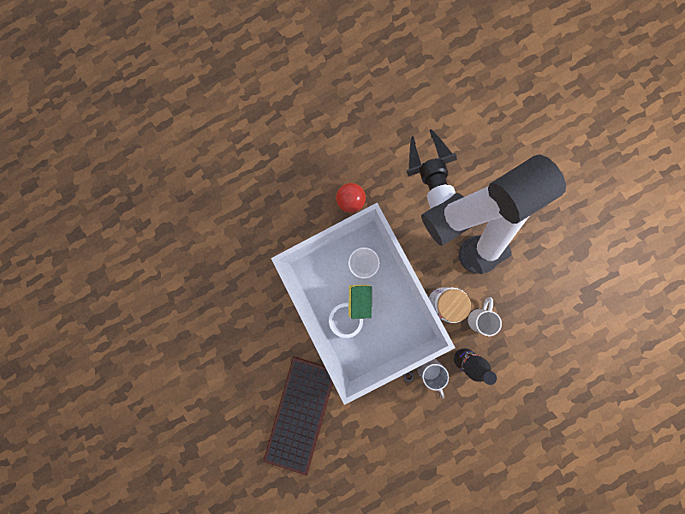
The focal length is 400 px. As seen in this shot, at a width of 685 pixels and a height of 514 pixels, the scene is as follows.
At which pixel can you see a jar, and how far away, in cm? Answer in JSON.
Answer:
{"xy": [450, 304], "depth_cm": 98.1}

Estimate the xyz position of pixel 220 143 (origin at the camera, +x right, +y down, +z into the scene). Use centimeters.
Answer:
(-37.0, -34.4, 120.4)

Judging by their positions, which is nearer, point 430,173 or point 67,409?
point 430,173

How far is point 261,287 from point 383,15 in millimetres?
895

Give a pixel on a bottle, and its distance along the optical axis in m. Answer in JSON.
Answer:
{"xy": [474, 367], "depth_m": 0.947}

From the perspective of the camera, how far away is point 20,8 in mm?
1281

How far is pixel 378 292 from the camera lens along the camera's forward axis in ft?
3.73

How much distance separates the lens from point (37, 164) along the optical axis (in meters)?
1.24

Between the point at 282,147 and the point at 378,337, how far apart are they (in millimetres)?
628

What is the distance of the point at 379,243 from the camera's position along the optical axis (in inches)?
45.17

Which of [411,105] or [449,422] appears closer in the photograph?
[449,422]

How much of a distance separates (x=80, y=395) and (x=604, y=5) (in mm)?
1919

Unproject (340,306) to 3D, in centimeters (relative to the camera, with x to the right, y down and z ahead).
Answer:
(-0.6, 13.6, 109.3)

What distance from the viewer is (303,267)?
1156 millimetres

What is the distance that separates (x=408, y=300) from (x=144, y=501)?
951mm

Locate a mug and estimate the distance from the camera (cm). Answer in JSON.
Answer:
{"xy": [485, 320], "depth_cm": 111.1}

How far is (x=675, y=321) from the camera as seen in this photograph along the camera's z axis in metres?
1.08

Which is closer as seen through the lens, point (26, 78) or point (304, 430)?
point (304, 430)

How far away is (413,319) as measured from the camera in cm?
112.5

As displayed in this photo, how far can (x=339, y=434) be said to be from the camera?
1.12m
